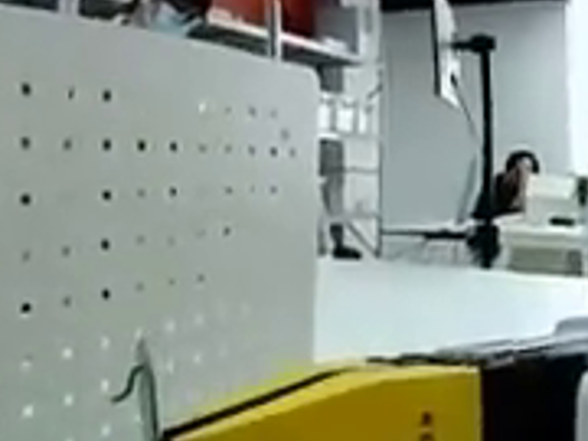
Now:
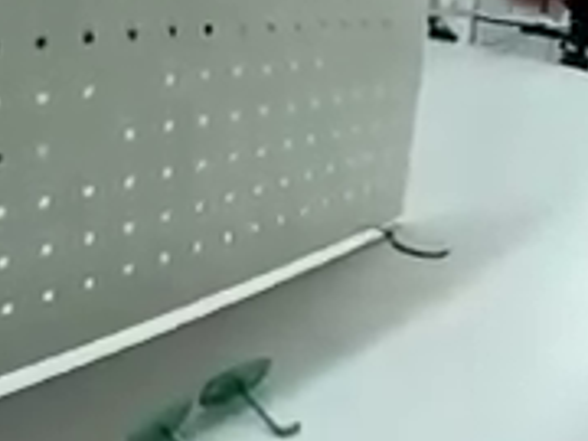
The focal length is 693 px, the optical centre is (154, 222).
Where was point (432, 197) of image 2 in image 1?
out of view
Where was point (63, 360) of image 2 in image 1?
out of view
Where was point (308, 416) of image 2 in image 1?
out of view
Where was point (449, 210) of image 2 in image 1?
out of view
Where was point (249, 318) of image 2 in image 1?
out of view
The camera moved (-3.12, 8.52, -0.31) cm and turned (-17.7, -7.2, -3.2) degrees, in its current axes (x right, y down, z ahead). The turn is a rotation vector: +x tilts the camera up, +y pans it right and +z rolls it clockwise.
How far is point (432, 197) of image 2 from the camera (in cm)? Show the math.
Match in image 1: out of view, so can't triangulate
Depth by eye ≈ 65.0 cm
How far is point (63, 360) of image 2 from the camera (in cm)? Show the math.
Match in image 1: out of view, so can't triangulate
Depth by eye ≈ 38.4 cm
